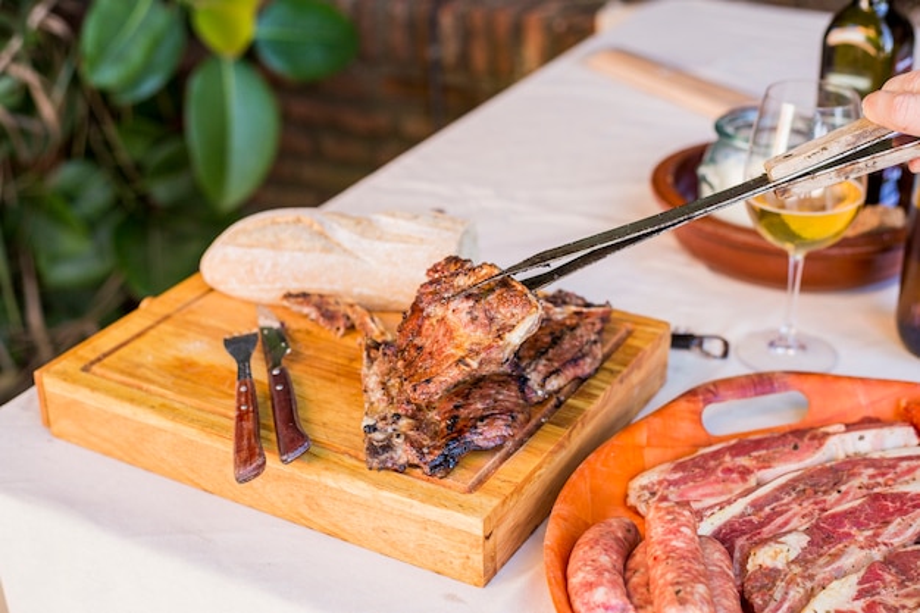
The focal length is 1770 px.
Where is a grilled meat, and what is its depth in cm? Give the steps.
Location: (469, 366)
Edges: (366, 434), (581, 299)
Size in the image = √((581 − 366)² + (434 − 299)²) = 254 px
True size ≈ 16.6 cm
Depth = focal length × true size ÷ size in the image = 1770 × 16.6 ÷ 254 = 115.7 cm
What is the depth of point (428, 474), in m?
1.122
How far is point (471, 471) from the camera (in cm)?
112.7
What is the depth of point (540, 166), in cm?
175.5
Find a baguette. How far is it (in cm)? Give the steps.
Location: (332, 256)
Edges: (200, 262), (473, 247)
Size in the image = √((473 − 200)² + (262 − 247)²) = 273 px
True size ≈ 20.8 cm
Depth = focal length × true size ÷ size in the image = 1770 × 20.8 ÷ 273 = 134.9 cm
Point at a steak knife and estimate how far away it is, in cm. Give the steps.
Location: (281, 388)
Edges: (266, 307), (293, 459)
Size in the image = √((293 − 266)² + (459 − 307)²) = 154 px
True size ≈ 10.4 cm
Depth = focal length × true size ÷ size in the image = 1770 × 10.4 ÷ 154 = 119.5 cm
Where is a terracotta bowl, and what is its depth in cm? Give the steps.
Location: (760, 253)
Edges: (654, 191), (889, 277)
Size in the image = √((889 − 654)² + (277 − 191)²) = 250 px
True size ≈ 20.4 cm
Depth = focal length × true size ÷ size in the image = 1770 × 20.4 ÷ 250 = 144.4 cm
